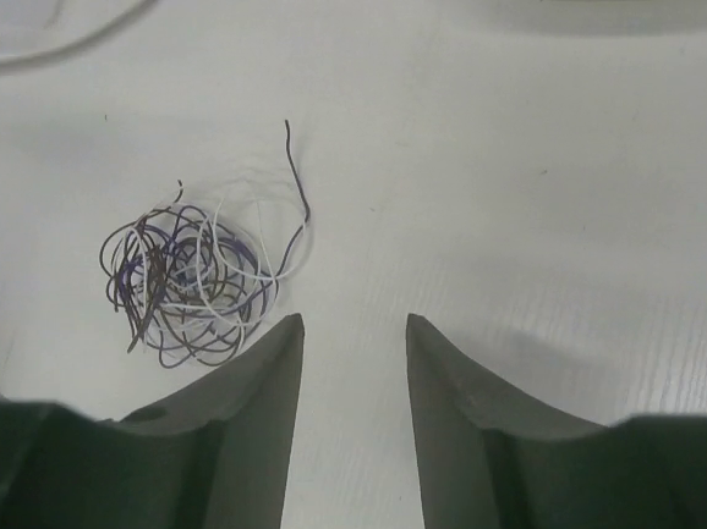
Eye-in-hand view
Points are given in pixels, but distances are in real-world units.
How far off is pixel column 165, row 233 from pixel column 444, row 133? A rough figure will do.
Estimated: 222 millimetres.
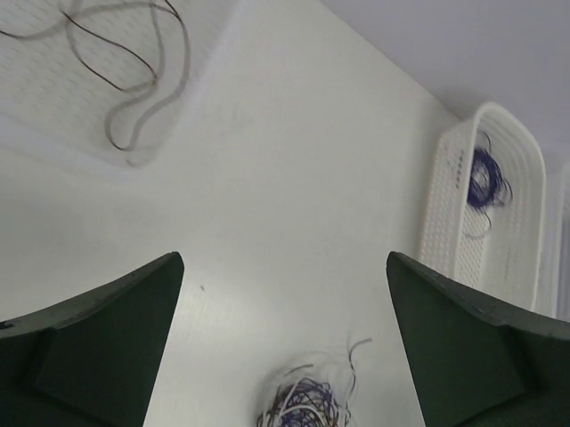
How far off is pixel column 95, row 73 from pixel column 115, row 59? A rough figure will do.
Estimated: 25 millimetres.
